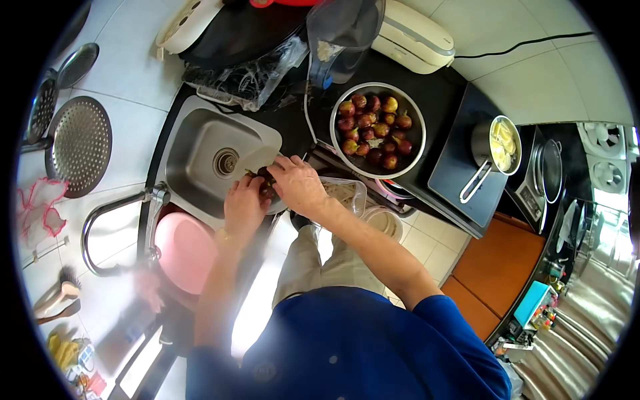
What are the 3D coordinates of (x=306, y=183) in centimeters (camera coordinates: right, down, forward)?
(-4.6, -4.4, 38.4)

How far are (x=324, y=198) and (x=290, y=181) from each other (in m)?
0.071

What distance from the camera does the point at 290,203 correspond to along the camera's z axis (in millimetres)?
378

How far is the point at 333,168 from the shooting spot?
1.235 meters

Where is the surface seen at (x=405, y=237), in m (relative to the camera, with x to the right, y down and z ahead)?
(0.559, 0.231, 1.469)

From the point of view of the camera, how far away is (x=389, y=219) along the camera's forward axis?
4.696 ft

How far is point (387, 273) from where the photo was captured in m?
0.361

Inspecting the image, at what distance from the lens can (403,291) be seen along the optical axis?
0.349 metres

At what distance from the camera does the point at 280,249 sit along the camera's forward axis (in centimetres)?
127.0

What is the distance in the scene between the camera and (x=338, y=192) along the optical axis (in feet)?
4.213

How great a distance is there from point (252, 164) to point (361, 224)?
312 millimetres

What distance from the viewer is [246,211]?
37.5 centimetres

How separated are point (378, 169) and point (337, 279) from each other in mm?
329

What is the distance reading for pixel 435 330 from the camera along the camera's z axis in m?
0.213

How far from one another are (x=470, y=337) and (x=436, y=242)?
151.3cm

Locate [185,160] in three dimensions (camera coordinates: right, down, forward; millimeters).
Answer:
(-517, -165, 583)

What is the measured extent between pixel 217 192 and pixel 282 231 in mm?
737

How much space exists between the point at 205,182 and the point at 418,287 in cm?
72.8
